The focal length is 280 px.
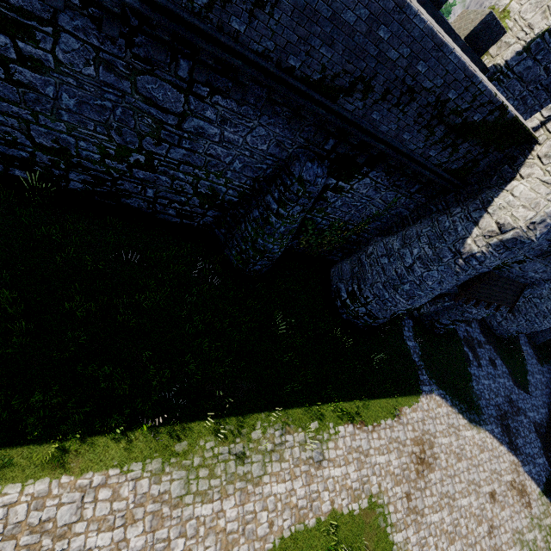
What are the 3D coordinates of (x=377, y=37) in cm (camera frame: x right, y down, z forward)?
(239, -557, 645)

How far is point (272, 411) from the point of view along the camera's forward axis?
1107cm

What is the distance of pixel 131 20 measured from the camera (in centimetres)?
612

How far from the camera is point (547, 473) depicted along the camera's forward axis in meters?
19.8

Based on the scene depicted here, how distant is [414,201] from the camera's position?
42.5 ft

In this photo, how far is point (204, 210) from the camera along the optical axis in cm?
1211

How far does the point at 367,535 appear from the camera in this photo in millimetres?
10898

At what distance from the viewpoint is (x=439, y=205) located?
41.0 ft

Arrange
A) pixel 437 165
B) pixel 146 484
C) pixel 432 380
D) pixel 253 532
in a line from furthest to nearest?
pixel 432 380
pixel 437 165
pixel 253 532
pixel 146 484

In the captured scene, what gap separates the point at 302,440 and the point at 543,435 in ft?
80.6

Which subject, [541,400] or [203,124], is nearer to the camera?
[203,124]

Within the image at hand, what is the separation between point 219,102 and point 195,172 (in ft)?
9.33

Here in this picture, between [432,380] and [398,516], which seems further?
[432,380]

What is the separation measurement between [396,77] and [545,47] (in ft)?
27.9

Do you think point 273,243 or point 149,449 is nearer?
point 149,449

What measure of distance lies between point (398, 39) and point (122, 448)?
1324 cm

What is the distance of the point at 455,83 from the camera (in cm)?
761

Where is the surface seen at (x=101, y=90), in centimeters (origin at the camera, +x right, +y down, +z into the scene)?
(-466, -493, 736)

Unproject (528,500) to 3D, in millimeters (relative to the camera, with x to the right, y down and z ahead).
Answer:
(15836, 14109, 17266)

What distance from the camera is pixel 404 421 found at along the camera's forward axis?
47.8ft

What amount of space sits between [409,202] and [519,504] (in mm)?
19571

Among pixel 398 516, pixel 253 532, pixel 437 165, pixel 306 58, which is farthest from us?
pixel 398 516

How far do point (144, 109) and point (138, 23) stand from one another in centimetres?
207
